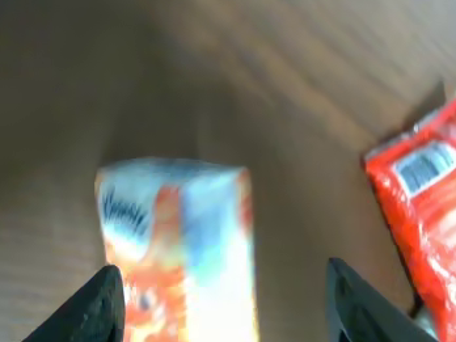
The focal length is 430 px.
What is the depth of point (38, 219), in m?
0.14
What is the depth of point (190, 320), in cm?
11.7
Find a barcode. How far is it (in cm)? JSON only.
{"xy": [431, 163], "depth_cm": 25.5}
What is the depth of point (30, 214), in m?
0.14
